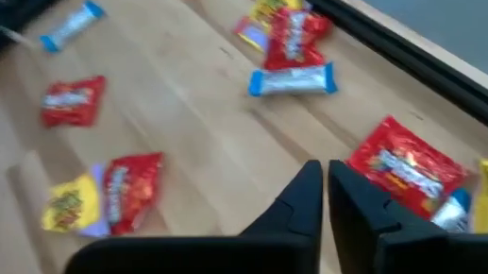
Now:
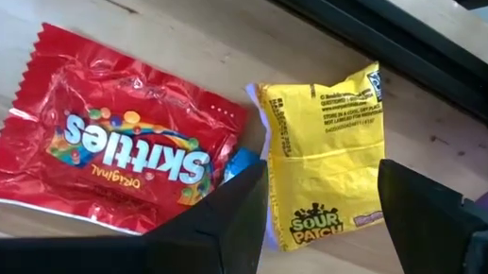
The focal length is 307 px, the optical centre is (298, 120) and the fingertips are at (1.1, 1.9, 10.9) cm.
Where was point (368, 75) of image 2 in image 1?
out of view
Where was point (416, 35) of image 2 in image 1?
out of view
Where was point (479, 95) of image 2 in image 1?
out of view
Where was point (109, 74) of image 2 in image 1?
[405, 139]
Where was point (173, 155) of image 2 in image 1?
[424, 180]
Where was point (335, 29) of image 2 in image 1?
out of view
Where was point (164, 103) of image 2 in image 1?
[426, 157]
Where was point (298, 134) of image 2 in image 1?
out of view
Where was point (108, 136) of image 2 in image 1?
[397, 161]
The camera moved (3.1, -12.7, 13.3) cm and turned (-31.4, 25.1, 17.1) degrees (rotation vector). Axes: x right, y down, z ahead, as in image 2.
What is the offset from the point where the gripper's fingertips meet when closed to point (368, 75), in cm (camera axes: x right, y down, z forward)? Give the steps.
In image 1: out of view, so can't triangulate
Depth by eye ~ 12.9 cm
Right of the camera = (x - centre x) * depth / focal length = (368 - 298) * 12.9 / 307 = 2.9 cm
Down from the camera = (y - centre y) * depth / focal length = (75 - 120) * 12.9 / 307 = -1.9 cm
From the fingertips = (right, down, depth) - fingertips = (2.9, -1.9, 12.9) - (1.1, 1.9, 10.9) = (1.8, -3.8, 2.0) cm
If I closed now, would that point be between the fingertips? no
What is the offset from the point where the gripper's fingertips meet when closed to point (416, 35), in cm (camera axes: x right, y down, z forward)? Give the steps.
In image 1: out of view, so can't triangulate
Depth by eye ~ 13.1 cm
Right of the camera = (x - centre x) * depth / focal length = (416 - 298) * 13.1 / 307 = 5.0 cm
Down from the camera = (y - centre y) * depth / focal length = (35 - 120) * 13.1 / 307 = -3.6 cm
From the fingertips = (right, down, depth) - fingertips = (5.0, -3.6, 13.1) - (1.1, 1.9, 10.9) = (3.9, -5.5, 2.2) cm
If I closed now, would that point be between the fingertips? no
